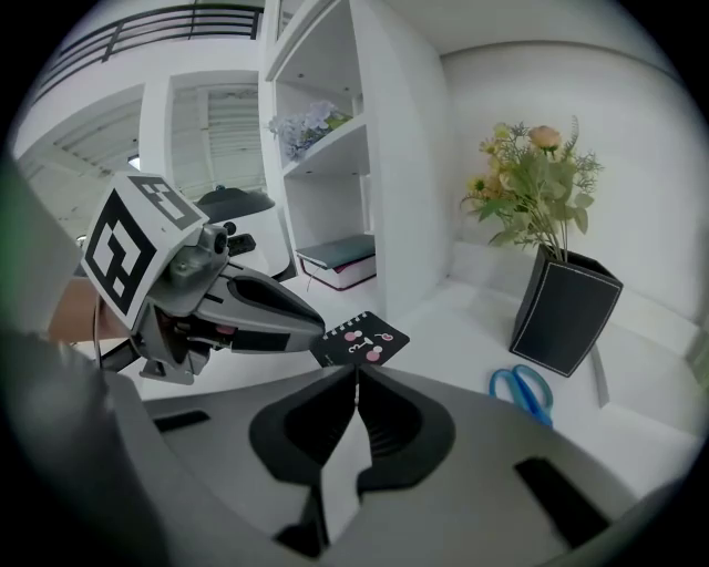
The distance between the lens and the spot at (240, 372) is 16.0 centimetres.
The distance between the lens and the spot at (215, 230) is 10.4 centimetres.
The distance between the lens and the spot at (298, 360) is 18.0 centimetres.
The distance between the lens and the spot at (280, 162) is 29.4 centimetres.
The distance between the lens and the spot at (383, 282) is 20.4 centimetres.
